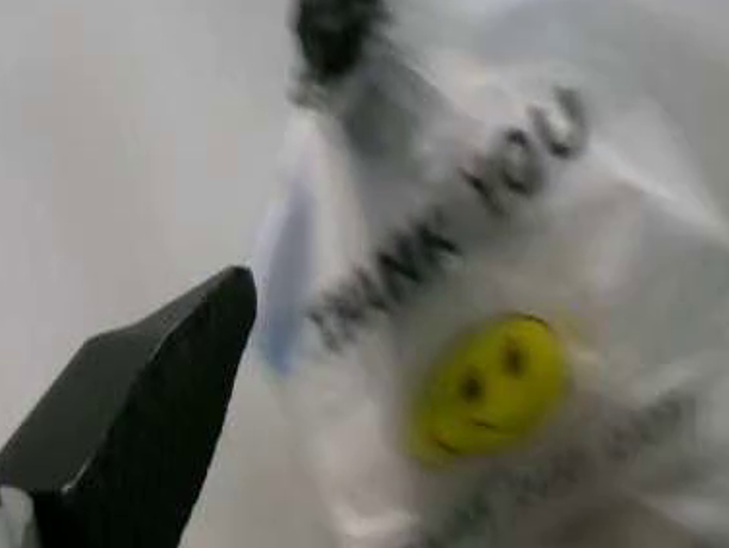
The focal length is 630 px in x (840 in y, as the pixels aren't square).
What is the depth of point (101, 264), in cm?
56.6
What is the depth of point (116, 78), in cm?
50.7
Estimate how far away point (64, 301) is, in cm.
59.3
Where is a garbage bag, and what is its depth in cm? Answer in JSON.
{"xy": [511, 388], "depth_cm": 40.7}
